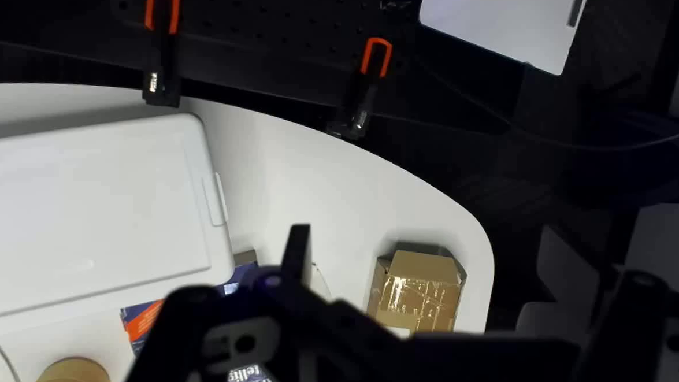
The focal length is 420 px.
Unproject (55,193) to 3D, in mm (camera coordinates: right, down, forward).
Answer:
(-296, 3, 446)

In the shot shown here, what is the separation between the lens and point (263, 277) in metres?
0.116

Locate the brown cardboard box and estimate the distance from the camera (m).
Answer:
(422,289), 0.653 m

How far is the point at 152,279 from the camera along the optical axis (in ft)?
1.595

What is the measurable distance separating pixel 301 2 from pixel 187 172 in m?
0.237

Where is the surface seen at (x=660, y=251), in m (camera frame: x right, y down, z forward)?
(1.257, 0.238, 1.645)

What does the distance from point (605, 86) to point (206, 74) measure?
5.749 feet

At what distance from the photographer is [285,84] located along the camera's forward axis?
52.0 cm

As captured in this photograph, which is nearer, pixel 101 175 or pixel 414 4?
pixel 101 175

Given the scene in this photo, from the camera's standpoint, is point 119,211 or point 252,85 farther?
point 252,85

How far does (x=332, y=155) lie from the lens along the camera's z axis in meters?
0.635

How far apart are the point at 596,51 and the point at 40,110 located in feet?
6.073

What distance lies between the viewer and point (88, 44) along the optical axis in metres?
0.470

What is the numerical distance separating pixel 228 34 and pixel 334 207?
28.7 cm

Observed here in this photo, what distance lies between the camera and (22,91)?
523 millimetres

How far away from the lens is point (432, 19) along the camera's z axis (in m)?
0.551

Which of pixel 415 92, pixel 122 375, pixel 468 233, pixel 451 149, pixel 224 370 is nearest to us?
pixel 224 370

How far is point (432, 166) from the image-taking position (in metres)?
1.610
